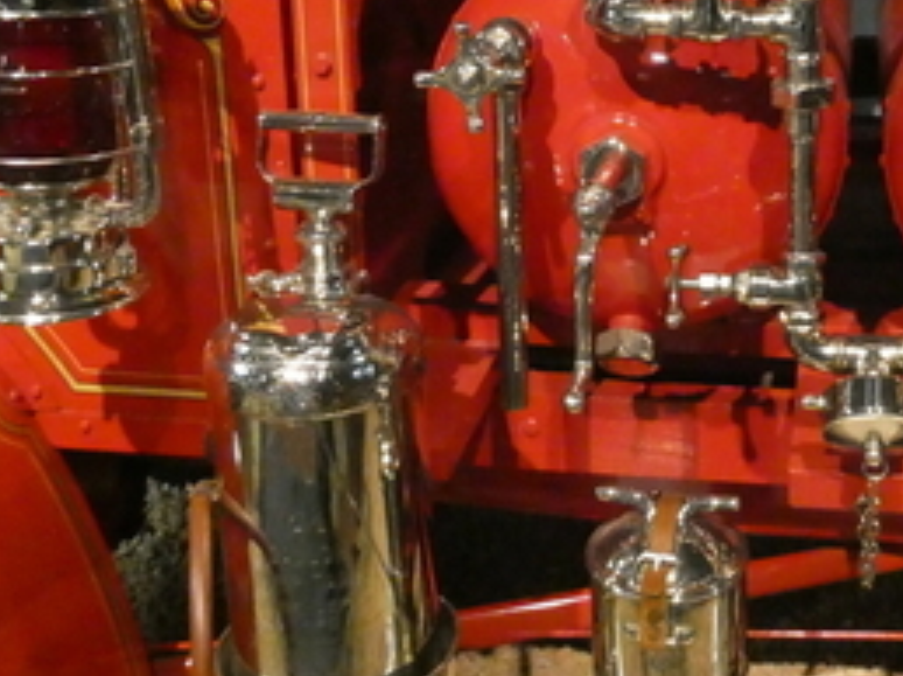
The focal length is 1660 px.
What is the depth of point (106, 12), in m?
1.26
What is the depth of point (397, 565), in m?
1.31
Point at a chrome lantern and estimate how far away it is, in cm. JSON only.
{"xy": [33, 71], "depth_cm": 123.4}
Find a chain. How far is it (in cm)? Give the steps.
Pixel: (869, 509)
Edge pixels: (866, 590), (873, 439)
Span in pixels = √((873 - 866)² + (590 - 439)²) = 151 px
Actual span ≈ 12.4 cm
Distance = focal length · actual span / span in pixels = 1660 · 12.4 / 151 = 136.3 cm
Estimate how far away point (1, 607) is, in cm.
133.6
